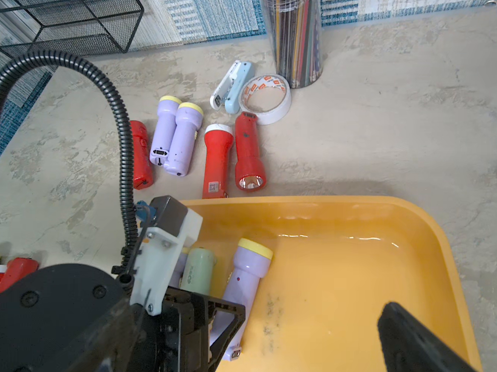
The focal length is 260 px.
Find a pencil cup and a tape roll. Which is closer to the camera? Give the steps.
Pencil cup: pixel (293, 19), depth: about 36.0 cm
Tape roll: pixel (266, 99), depth: about 46.9 cm
Compare the depths: 36.0 < 46.9
Answer: pencil cup
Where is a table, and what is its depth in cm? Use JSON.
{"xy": [410, 109], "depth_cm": 38.6}
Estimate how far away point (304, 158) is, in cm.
39.6
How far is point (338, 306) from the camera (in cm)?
29.9
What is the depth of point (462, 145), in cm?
34.3
